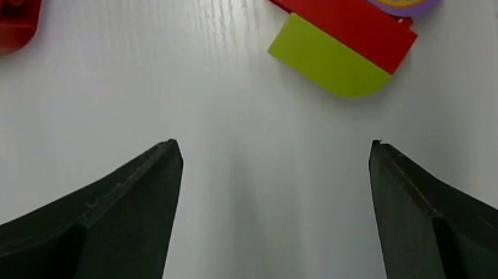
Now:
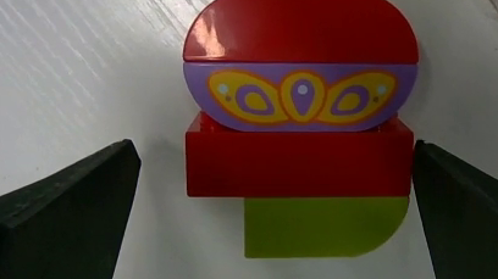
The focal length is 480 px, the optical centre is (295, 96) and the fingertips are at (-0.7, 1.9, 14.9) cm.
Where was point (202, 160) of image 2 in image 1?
out of view
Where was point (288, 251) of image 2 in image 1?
[296, 66]
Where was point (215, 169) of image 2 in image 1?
out of view
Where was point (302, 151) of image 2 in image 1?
[345, 3]
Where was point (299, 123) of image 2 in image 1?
out of view
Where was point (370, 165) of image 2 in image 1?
[381, 38]
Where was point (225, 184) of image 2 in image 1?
out of view
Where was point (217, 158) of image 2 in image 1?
out of view
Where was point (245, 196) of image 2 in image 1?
[295, 12]
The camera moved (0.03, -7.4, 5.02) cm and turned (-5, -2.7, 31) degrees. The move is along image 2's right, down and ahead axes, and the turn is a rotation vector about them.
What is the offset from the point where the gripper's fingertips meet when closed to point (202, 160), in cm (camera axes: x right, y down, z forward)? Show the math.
Same point in image 1: out of view, so can't triangulate
Estimated depth ≈ 13.1 cm
Right of the camera = (x − centre x) × depth / focal length = (202 − 295) × 13.1 / 480 = -2.5 cm
Down from the camera = (y − centre y) × depth / focal length = (160 − 96) × 13.1 / 480 = 1.7 cm
Offset = (right, down, depth) − fingertips = (-2.5, 1.7, 13.1) − (-0.7, 1.9, 14.9) = (-1.8, -0.2, -1.8) cm
Between the fingers? maybe
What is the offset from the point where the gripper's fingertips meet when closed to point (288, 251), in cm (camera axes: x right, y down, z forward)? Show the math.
Same point in image 1: (296, 66)
Lens distortion: small
With the camera's turn undone = (296, 66) rotated by (5, 2.7, -31) degrees = (291, 23)
Disparity in y = 23 − 251 = -228 px
Pixels from centre = 23 − 96 = -73 px
Depth = (focal length × move down − pixels from centre × move ahead) / disparity = (480 × (-7.4) − (-73) × 5.02) / (-228) = (-3552 − (-366.46)) / (-228) = -3185.54 / (-228) = 14.0 cm
Right of the camera = (x − centre x) × depth / focal length = (288 − 295) × 14.0 / 480 = -0.2 cm
Down from the camera = (y − centre y) × depth / focal length = (251 − 96) × 14.0 / 480 = 4.5 cm
Offset = (right, down, depth) − fingertips = (-0.2, 4.5, 14.0) − (-0.7, 1.9, 14.9) = (0.5, 2.6, -0.9) cm
Between the fingers? maybe
